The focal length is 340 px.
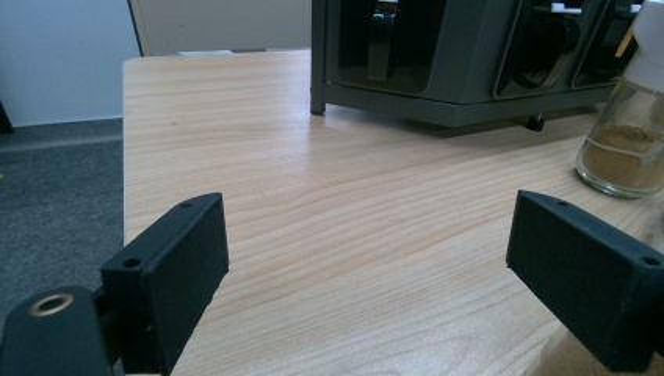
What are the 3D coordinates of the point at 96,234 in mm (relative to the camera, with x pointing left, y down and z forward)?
(748, 145, 1072)

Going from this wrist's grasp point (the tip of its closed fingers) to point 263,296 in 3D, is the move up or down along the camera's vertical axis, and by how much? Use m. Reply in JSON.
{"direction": "down", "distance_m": 0.043}

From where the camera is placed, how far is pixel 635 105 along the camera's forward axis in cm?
22.9

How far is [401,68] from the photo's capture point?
0.293 m

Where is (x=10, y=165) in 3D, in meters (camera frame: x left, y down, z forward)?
(1.259, -0.091, 1.322)

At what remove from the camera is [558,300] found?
0.081 metres

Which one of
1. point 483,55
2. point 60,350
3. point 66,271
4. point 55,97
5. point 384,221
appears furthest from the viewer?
point 55,97

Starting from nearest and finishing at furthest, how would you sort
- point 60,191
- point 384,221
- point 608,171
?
point 384,221
point 608,171
point 60,191

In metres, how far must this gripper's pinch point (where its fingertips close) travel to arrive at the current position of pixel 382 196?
0.124

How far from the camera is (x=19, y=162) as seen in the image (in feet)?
4.414

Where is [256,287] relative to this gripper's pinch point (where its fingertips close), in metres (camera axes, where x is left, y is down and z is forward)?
(0.046, 0.040, 0.050)

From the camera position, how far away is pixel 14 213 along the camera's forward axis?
1110mm

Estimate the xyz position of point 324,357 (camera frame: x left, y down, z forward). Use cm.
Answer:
(0.3, 6.9, 13.8)

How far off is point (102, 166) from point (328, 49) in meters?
1.424

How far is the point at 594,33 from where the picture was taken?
0.313m

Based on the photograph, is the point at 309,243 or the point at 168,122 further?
the point at 168,122

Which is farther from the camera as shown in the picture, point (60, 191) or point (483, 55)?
point (60, 191)

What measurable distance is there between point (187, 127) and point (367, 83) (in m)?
0.163

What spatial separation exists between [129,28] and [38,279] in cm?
104.7

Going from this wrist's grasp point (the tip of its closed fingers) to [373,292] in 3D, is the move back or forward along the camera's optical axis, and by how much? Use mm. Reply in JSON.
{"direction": "forward", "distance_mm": 53}

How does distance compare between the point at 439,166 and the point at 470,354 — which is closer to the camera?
the point at 470,354

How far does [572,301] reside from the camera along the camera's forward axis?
7.7cm

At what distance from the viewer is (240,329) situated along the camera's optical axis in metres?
0.145

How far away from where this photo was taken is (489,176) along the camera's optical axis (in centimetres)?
27.0

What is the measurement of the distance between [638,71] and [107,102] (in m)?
1.803

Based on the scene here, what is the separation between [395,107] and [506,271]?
17.8cm

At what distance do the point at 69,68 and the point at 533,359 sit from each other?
1.799 m
